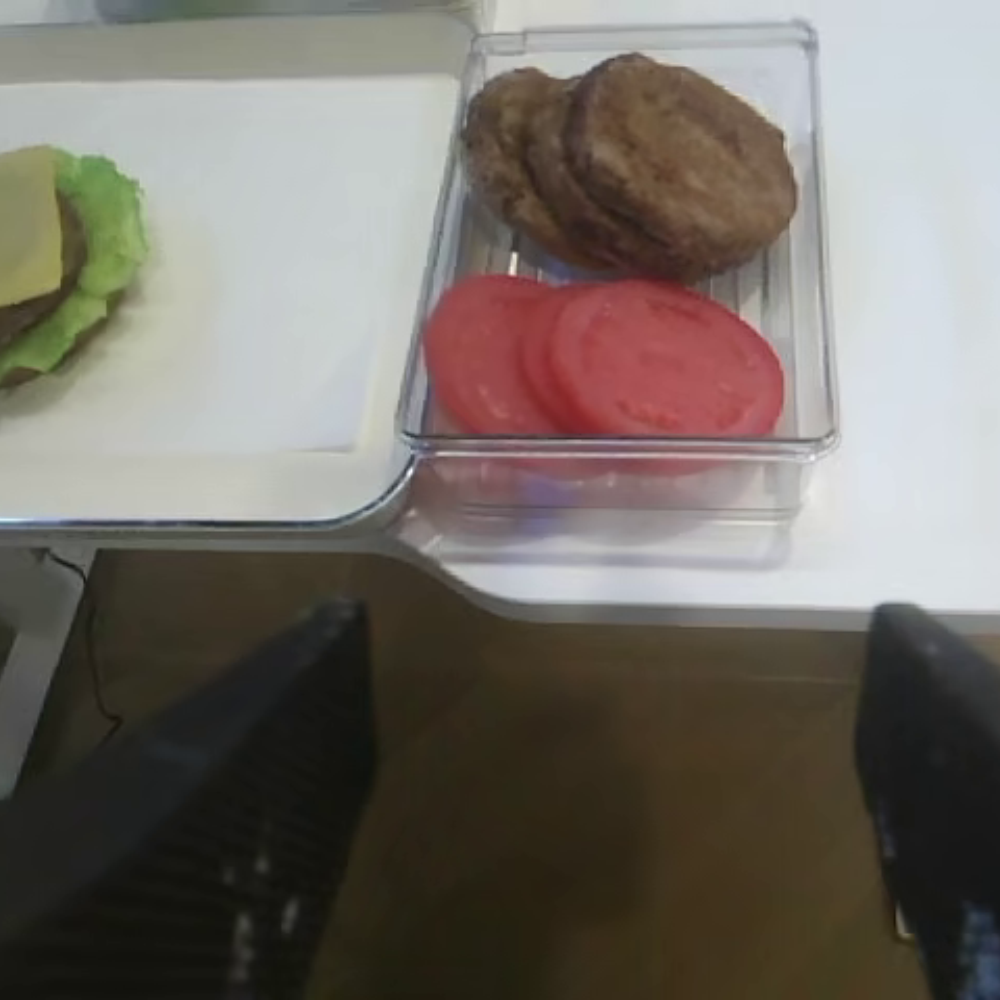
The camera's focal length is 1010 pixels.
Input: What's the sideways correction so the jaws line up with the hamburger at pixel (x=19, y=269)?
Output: Best guess: 20.8cm left.
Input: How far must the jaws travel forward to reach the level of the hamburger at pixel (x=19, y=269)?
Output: Close to 25.5cm.
